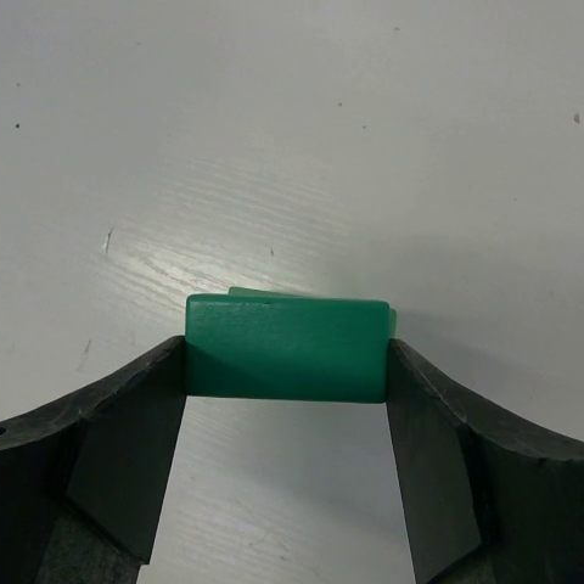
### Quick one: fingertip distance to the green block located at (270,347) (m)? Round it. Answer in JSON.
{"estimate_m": 0.01}

